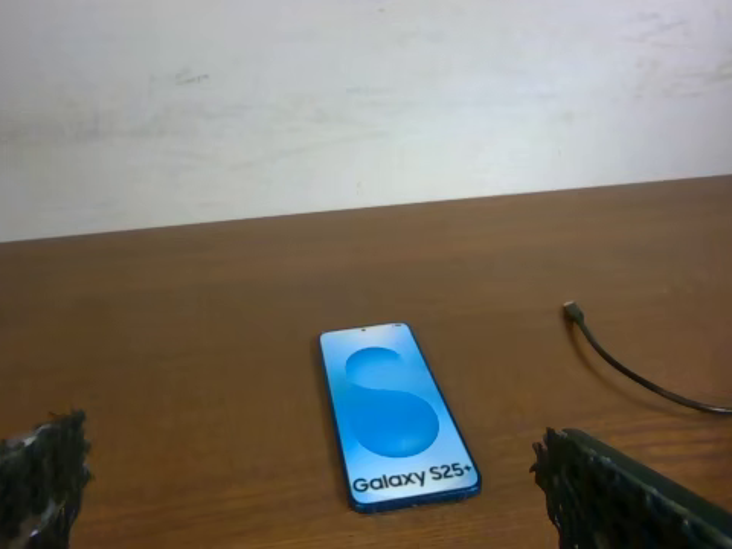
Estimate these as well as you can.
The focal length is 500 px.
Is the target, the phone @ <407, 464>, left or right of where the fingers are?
Right.
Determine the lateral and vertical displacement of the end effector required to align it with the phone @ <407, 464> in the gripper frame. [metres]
0.051 m right / 0.158 m down.
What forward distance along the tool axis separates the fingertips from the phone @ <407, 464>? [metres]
0.144 m.
